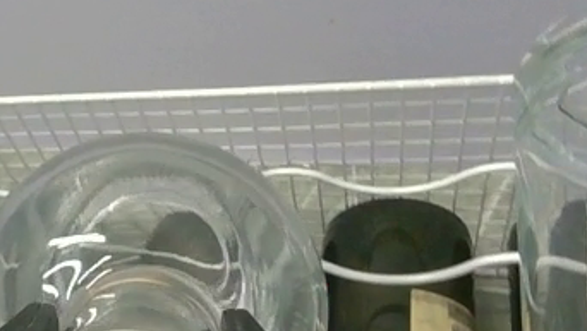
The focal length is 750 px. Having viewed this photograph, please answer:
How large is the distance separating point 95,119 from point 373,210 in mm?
143

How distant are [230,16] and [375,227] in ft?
0.478

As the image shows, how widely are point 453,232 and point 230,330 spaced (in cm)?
25.0

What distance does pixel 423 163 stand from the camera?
0.362 m

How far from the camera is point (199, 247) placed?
157mm

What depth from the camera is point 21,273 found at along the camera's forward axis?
0.153m

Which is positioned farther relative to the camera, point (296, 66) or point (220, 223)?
point (296, 66)

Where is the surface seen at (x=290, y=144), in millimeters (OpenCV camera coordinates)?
(-3, -9, 363)

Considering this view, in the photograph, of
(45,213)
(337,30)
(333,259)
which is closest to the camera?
(45,213)

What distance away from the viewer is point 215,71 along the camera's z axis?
457 mm

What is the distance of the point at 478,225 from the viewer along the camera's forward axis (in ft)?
1.251

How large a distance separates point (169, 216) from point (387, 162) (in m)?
0.217

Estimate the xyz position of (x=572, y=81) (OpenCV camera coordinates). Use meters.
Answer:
(0.100, -0.030, 0.297)

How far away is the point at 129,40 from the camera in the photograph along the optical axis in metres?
0.449

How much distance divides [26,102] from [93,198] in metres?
0.210

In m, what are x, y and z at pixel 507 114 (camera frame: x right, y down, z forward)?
(0.088, -0.021, 0.338)

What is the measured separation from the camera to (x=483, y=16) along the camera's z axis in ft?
1.305

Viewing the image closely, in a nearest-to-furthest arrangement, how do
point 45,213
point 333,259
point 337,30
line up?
1. point 45,213
2. point 333,259
3. point 337,30

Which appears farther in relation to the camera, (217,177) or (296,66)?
(296,66)

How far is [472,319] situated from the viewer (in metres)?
0.340

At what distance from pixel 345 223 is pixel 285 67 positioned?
0.116 meters

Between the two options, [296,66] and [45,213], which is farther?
[296,66]

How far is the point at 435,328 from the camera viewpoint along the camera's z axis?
32.9 cm
